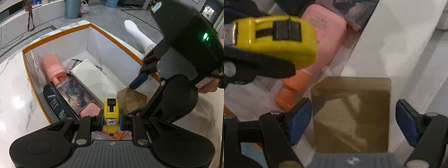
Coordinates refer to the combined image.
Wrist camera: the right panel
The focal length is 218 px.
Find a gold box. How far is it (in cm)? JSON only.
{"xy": [352, 115], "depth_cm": 12.9}
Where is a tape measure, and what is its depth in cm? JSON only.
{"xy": [276, 38], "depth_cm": 10.3}
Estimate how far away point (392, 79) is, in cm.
19.4
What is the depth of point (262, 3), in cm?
20.1
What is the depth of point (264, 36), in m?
0.102
